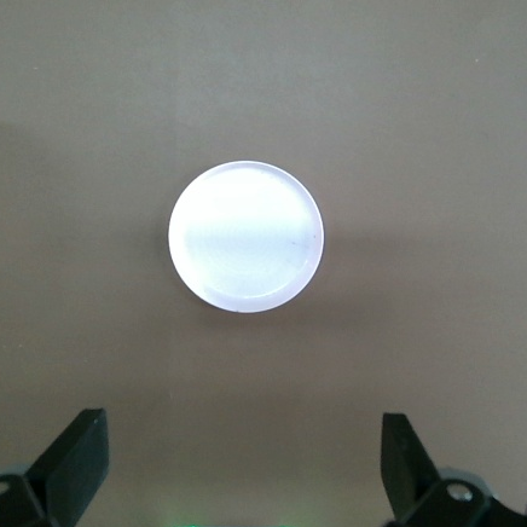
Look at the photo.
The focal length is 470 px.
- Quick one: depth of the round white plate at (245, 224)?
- Somewhere near 57.4 cm.
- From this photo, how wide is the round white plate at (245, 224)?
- About 18.6 cm across.
